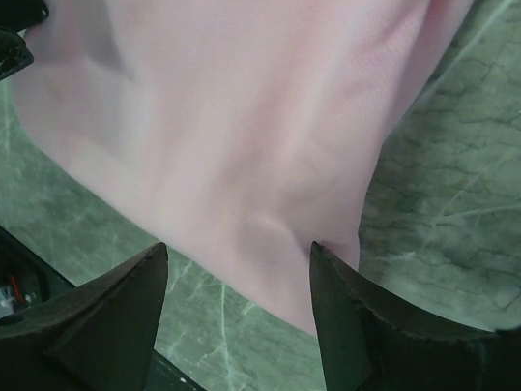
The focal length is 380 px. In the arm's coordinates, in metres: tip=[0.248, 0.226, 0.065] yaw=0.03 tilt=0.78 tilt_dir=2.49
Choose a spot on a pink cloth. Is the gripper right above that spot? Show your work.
Pink cloth: pixel (226, 107)
Going straight down, the gripper lands at: (273, 228)
Error right in the picture ≈ -0.026 m
Error up in the picture ≈ 0.050 m
Picture right, in the arm's axes = (cos(yaw), sin(yaw)) = (cos(0.03), sin(0.03)) = (1.000, 0.030)
Picture up, in the arm's axes = (-sin(yaw), cos(yaw)) = (-0.030, 1.000)
Move = error right · picture right + error up · picture up = -0.026 · (1.000, 0.030) + 0.050 · (-0.030, 1.000) = (-0.028, 0.049) m
Target = tip + move = (0.248, 0.226) + (-0.028, 0.049) = (0.220, 0.275) m
Length of the move = √((-0.028)² + 0.049²) = 0.056 m
Lined up (within 0.02 m)? 0.056 ≥ 0.02, so no
